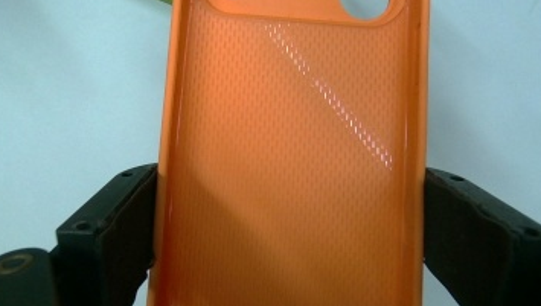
Please verify whether the lens is less than 2in from the orange case at (288, 165).
Answer: no
